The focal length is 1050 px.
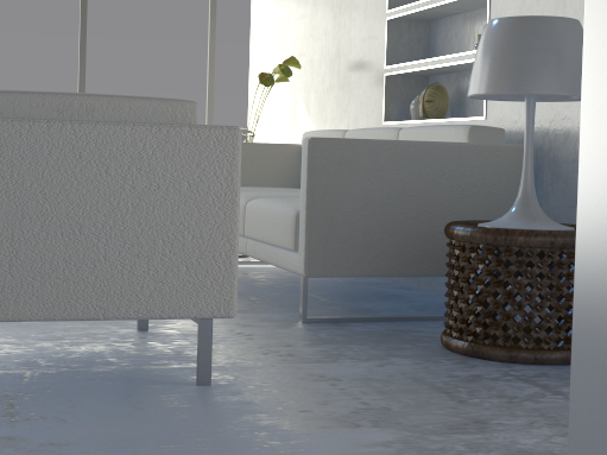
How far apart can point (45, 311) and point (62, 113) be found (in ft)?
1.44

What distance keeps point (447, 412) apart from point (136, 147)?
877 mm

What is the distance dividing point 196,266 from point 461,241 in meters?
0.88

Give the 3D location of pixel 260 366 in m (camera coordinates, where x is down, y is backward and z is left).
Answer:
(0.35, -2.66, 0.11)

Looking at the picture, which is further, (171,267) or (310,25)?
(310,25)

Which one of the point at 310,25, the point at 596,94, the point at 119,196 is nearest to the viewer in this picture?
the point at 596,94

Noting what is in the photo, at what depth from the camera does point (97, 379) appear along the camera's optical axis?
2431 mm

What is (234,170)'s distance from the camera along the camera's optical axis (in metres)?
2.38

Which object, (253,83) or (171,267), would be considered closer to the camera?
(171,267)

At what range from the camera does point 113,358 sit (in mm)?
2686

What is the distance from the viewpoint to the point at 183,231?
7.72 feet

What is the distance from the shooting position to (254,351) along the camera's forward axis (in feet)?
9.39

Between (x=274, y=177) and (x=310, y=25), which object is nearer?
(x=274, y=177)

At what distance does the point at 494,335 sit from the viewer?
302 cm

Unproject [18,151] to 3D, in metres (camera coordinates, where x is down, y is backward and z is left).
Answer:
(-0.16, -2.22, 0.61)

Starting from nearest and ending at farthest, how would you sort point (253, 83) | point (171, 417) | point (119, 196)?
point (171, 417), point (119, 196), point (253, 83)

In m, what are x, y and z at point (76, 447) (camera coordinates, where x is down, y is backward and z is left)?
(0.39, -1.87, 0.40)

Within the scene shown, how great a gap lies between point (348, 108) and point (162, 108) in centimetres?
288

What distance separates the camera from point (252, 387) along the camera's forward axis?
2409 mm

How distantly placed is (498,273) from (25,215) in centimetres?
154

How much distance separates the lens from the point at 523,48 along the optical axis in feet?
9.31

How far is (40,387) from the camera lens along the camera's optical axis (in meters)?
2.32

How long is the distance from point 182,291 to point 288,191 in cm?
226
